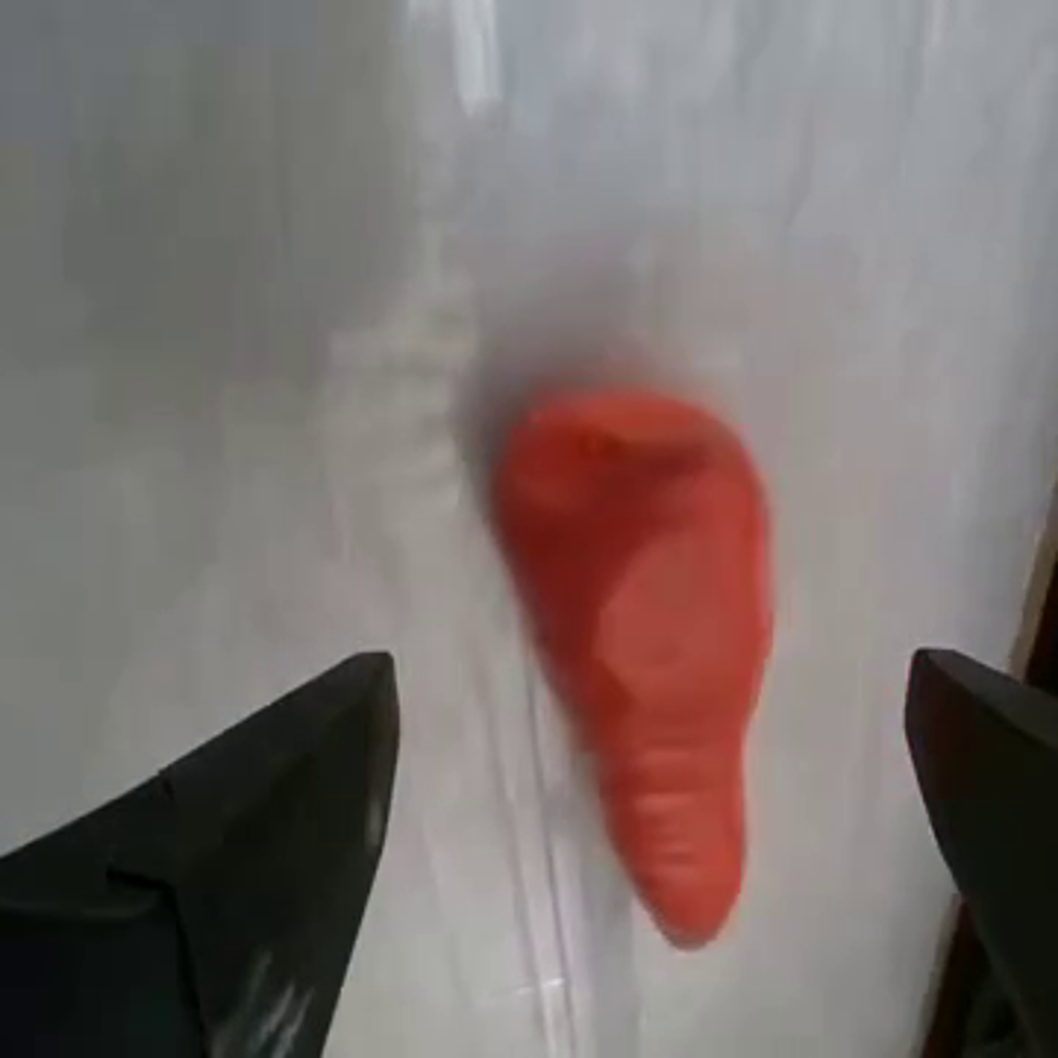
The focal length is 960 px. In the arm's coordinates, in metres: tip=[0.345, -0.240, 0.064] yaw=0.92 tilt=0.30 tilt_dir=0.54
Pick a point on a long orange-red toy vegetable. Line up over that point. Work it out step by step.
Long orange-red toy vegetable: pixel (627, 486)
Going straight down, the gripper lands at: (581, 582)
Offset right in the image ≈ 0.006 m
Offset up in the image ≈ 0.013 m
Image right, in the arm's axes = (cos(yaw), sin(yaw)) = (cos(0.92), sin(0.92)) = (0.606, 0.796)
Image up, in the arm's axes = (-sin(yaw), cos(yaw)) = (-0.796, 0.606)
Move = offset right × image right + offset up × image up = 0.006 × (0.606, 0.796) + 0.013 × (-0.796, 0.606) = (-0.007, 0.013) m
New position = tip + move = (0.345, -0.240) + (-0.007, 0.013) = (0.338, -0.227) m
Length of the move = √((-0.007)² + 0.013²) = 0.015 m
Lined up before the move (within 0.02 m)? 0.015 < 0.02, so yes
